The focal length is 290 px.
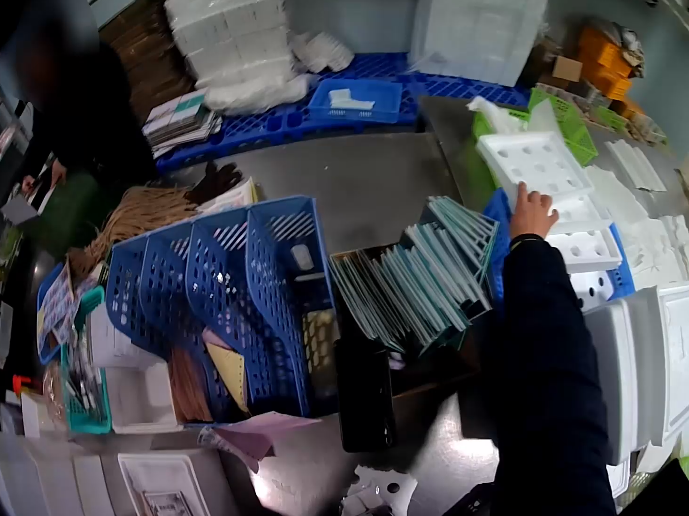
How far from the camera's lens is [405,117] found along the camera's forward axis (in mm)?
1760

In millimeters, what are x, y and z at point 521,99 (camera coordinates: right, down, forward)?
(1404, -1376, 1796)

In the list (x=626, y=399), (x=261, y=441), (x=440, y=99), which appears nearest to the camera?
(x=626, y=399)

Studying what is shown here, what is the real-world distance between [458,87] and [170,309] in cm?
231.5

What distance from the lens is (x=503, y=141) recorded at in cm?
54.2

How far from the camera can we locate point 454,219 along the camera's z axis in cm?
36.7

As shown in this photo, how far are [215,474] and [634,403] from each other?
27.88 inches

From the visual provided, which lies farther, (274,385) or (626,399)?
(274,385)

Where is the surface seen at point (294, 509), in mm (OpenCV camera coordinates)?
(-120, 492, 402)

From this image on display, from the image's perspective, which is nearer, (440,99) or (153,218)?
(153,218)

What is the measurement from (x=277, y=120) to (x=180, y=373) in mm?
1843

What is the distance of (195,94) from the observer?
5.809 feet

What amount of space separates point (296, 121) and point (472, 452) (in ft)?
6.605

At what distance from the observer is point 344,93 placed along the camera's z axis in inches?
69.58

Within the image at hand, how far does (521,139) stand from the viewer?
1.786 ft

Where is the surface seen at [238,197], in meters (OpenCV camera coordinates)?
(-0.283, -0.162, 0.720)

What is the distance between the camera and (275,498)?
41.8 cm

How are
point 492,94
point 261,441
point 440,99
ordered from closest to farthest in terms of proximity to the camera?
point 261,441, point 440,99, point 492,94

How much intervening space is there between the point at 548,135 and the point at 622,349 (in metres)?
0.571

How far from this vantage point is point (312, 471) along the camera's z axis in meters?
0.445

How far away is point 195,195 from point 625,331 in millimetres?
964

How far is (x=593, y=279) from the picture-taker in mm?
520

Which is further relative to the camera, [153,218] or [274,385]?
[153,218]
